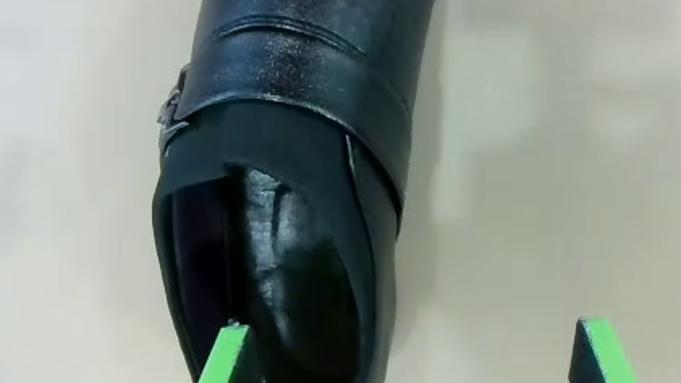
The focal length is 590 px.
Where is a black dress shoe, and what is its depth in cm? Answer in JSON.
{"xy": [287, 139], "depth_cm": 14.3}
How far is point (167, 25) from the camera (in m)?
0.239
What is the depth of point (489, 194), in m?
0.232
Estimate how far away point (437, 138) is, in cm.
23.0
